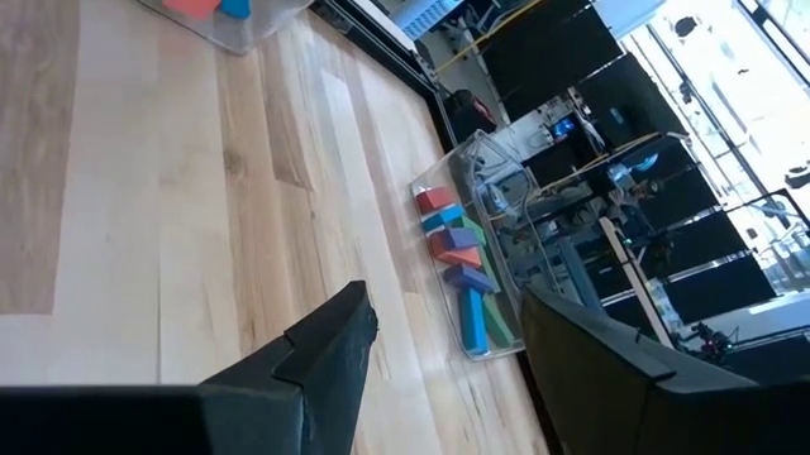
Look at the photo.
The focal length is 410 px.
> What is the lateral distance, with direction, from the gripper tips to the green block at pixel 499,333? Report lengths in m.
Right: 0.09 metres
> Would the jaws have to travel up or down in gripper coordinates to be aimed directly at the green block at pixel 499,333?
Down
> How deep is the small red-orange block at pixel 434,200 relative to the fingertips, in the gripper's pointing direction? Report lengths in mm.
392 millimetres
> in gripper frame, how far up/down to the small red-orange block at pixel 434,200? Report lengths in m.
Down: 0.09 metres
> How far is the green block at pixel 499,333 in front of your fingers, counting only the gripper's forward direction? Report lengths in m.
0.33 metres
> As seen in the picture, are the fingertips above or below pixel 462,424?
Above
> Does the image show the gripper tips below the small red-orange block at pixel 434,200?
Yes
